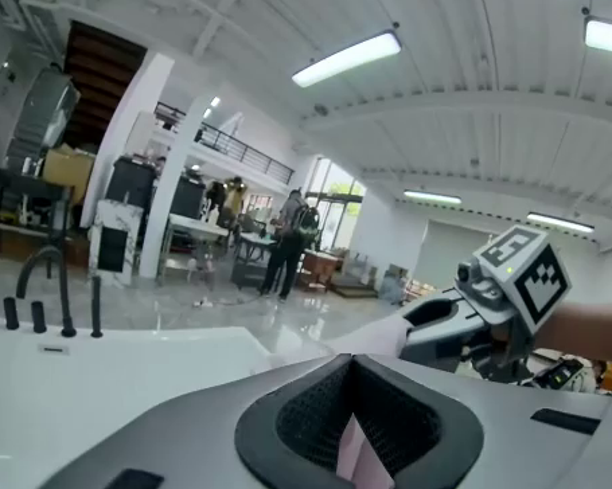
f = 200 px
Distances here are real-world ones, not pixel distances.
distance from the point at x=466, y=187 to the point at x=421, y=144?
approx. 1.17 m
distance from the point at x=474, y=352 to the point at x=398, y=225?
approx. 5.17 m
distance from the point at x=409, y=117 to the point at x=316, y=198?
approx. 3.78 m
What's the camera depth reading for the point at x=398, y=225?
approx. 4.78 m
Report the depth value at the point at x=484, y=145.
approx. 1.87 m
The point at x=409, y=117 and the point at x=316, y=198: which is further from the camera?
the point at x=316, y=198
